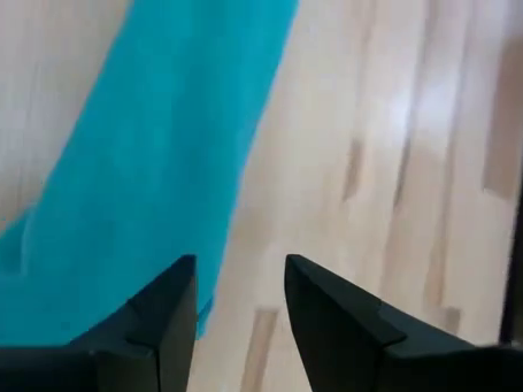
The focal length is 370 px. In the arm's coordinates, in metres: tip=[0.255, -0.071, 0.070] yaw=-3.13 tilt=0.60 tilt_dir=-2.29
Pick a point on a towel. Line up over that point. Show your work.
Towel: at (150, 172)
Going straight down, the gripper lands at: (167, 262)
Error right in the picture ≈ -0.010 m
Error up in the picture ≈ 0.041 m
Picture right, in the arm's axes = (cos(yaw), sin(yaw)) = (cos(-3.13), sin(-3.13)) = (-1.000, -0.012)
Picture up, in the arm's axes = (-sin(yaw), cos(yaw)) = (0.012, -1.000)
Move = error right * picture right + error up * picture up = -0.010 * (-1.000, -0.012) + 0.041 * (0.012, -1.000) = (0.010, -0.041) m
New position = tip + move = (0.255, -0.071) + (0.010, -0.041) = (0.265, -0.112) m
Distance to move = sqrt(0.010^2 + (-0.041)^2) = 0.042 m
Lined up before the move (within 0.02 m)? 0.042 >= 0.02, so no
